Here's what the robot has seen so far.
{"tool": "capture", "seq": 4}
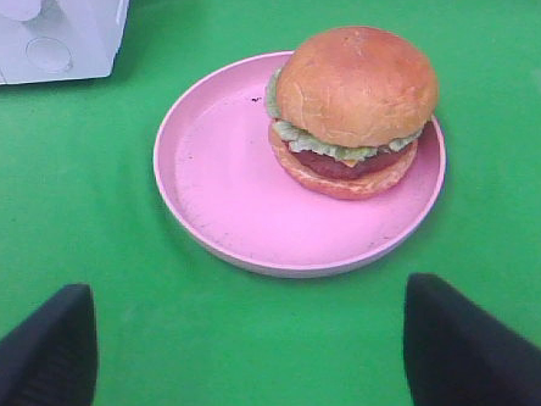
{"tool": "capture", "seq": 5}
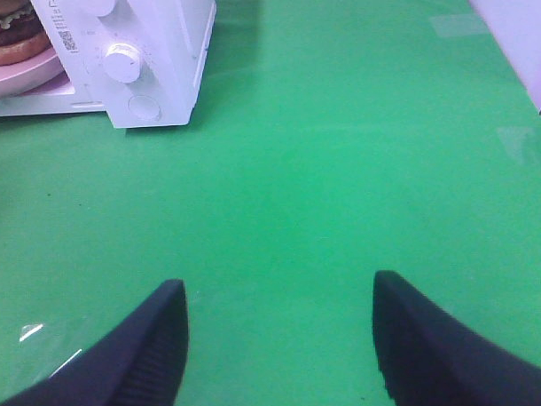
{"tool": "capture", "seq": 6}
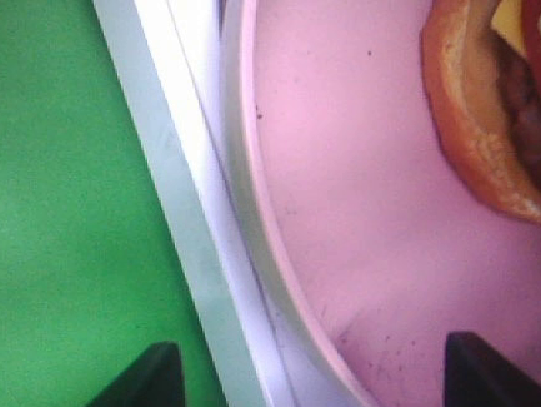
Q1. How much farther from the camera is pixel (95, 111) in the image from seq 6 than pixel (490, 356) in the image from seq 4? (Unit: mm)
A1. 96 mm

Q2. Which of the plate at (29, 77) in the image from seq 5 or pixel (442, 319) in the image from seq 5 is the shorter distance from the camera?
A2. Pixel (442, 319) in the image from seq 5

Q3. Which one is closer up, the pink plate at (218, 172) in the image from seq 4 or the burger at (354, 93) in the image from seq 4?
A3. The burger

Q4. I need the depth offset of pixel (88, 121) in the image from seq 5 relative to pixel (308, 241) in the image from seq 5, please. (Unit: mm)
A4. 135 mm

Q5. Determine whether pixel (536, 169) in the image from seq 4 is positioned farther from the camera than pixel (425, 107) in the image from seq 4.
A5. Yes

